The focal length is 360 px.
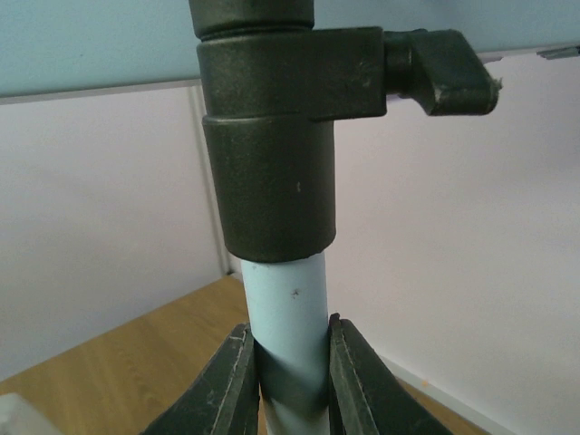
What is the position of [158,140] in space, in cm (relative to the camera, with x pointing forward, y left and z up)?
(75.1, 28.3, 16.6)

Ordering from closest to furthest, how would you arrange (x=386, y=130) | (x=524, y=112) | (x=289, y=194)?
(x=289, y=194) → (x=524, y=112) → (x=386, y=130)

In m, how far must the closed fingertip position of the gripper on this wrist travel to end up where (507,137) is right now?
0.354

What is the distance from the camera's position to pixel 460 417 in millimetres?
463

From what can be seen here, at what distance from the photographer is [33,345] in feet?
2.205

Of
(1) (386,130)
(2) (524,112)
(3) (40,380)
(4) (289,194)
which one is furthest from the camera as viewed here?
(3) (40,380)

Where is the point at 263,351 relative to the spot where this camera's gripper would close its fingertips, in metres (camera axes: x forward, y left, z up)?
(-0.013, 0.007, 0.002)

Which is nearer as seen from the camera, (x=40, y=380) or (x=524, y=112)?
(x=524, y=112)

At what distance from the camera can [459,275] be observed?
1.435ft

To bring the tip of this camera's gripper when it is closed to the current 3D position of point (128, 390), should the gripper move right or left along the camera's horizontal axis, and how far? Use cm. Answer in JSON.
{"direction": "left", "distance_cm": 26.2}

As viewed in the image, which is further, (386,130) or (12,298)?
(12,298)

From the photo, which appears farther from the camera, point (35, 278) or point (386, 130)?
point (35, 278)

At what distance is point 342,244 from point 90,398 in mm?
469

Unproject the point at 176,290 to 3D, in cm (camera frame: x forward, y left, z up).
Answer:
(85.2, 27.7, -17.2)

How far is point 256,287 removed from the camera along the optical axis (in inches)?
3.02

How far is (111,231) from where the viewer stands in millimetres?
729

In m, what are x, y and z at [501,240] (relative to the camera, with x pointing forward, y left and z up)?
(0.387, -0.231, -0.024)

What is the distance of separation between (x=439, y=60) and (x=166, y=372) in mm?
646

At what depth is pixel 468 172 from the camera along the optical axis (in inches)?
15.44

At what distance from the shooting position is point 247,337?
8.2 cm

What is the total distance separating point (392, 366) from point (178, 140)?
0.618 metres

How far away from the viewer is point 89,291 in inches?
28.41

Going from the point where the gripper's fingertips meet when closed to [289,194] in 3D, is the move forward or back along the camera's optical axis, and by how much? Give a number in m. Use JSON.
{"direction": "back", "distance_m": 0.030}

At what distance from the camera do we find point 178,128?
774 mm

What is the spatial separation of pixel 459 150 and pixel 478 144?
2.1 cm

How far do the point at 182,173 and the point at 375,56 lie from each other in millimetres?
791

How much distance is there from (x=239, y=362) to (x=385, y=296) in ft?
1.661
